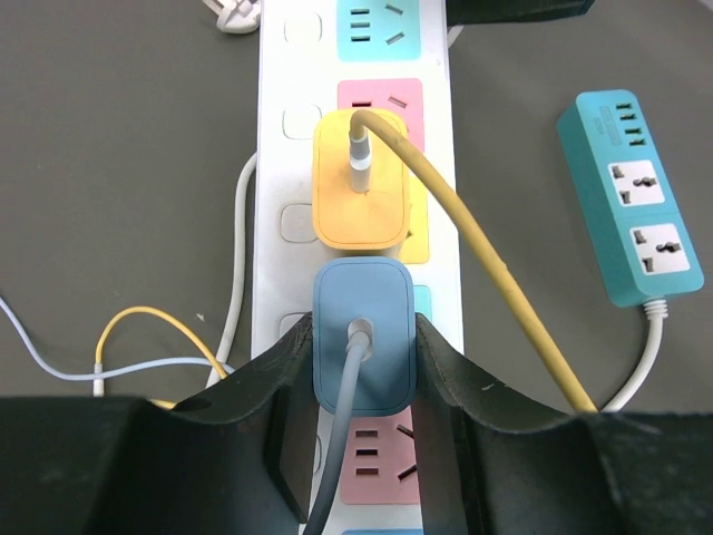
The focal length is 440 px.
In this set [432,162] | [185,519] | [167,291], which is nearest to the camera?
[185,519]

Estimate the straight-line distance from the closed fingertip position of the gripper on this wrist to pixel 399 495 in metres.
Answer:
0.061

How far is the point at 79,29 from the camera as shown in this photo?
1.136ft

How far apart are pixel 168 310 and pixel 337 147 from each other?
0.688ft

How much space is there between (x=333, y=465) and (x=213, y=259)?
0.760ft

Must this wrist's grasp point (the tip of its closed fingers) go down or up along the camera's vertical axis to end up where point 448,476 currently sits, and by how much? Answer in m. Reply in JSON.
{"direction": "down", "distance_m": 0.019}

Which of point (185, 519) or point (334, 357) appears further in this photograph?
point (334, 357)

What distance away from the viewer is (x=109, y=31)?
348 mm

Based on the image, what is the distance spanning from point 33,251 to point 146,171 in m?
0.091

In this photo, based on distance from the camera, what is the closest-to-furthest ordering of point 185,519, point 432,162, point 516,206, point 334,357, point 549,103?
point 185,519
point 334,357
point 432,162
point 516,206
point 549,103

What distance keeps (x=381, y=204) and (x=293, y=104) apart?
0.076 meters

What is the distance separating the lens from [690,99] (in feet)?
1.197

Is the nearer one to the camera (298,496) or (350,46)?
(298,496)

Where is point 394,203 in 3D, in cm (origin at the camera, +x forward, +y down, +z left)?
(12.0, -1.8, -0.9)

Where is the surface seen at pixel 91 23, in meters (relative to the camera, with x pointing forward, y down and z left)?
(0.349, -0.198, 0.219)

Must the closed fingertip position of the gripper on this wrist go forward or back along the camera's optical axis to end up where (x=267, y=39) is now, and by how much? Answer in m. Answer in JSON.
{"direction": "forward", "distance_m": 0.026}

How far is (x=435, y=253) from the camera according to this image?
0.160 metres

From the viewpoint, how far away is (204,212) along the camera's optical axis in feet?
1.005

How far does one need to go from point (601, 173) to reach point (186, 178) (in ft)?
0.965

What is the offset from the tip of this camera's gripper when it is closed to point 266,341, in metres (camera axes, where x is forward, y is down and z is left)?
(0.009, 0.007, 0.036)

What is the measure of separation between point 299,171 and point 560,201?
23.9 centimetres

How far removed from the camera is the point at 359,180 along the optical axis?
0.116 m

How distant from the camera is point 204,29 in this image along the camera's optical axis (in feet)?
1.161

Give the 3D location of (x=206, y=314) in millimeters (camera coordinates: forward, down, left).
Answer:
(285, 31, 102)

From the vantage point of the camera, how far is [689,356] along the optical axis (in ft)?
0.981

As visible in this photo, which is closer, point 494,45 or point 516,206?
point 516,206

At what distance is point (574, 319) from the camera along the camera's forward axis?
30.1 cm
